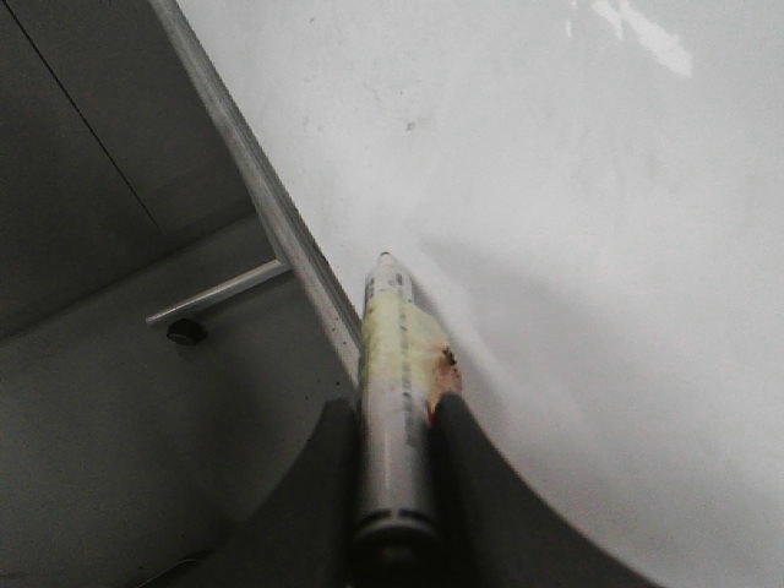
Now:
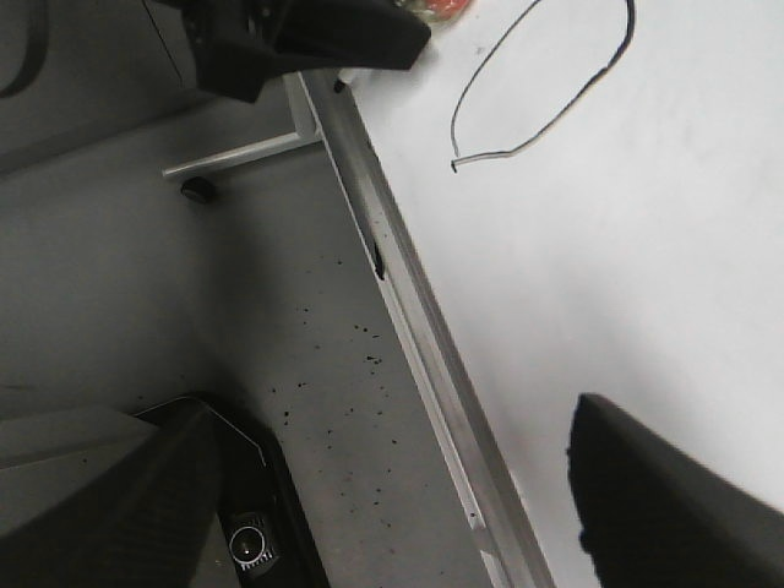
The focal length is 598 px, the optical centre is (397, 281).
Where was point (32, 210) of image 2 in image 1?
[16, 380]
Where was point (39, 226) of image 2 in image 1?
[24, 395]
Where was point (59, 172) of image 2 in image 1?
[43, 337]
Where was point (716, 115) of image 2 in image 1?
[678, 138]
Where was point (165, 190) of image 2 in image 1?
[152, 338]
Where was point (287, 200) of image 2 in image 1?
[275, 328]
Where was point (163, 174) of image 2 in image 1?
[147, 322]
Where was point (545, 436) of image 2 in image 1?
hidden
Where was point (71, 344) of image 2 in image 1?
[62, 518]
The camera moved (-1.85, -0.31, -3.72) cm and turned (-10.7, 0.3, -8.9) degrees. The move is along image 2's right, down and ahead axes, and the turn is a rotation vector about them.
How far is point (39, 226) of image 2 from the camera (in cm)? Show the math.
Same point in image 1: (24, 395)
Lens distortion: small
Corrected for the turn = (24, 395) rotated by (10.7, -0.3, 8.9) degrees = (19, 224)
Parallax in x = 19 − 39 = -20 px
Pixels from centre = 19 − 397 = -378 px
Depth = (focal length × move right − pixels from centre × move ahead) ÷ parallax = (598 × (-1.85) − (-378) × (-3.72)) ÷ (-20) = (-1106.3 − 1406.16) ÷ (-20) = -2512.46 ÷ (-20) = 125.6 cm
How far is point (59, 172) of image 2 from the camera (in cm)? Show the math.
Same point in image 1: (43, 337)
Lens distortion: small
Corrected for the turn = (43, 337) rotated by (10.7, -0.3, 8.9) degrees = (40, 169)
Parallax in x = 40 − 59 = -19 px
Pixels from centre = 40 − 397 = -357 px
Depth = (focal length × move right − pixels from centre × move ahead) ÷ parallax = (598 × (-1.85) − (-357) × (-3.72)) ÷ (-19) = (-1106.3 − 1328.04) ÷ (-19) = -2434.34 ÷ (-19) = 128.1 cm
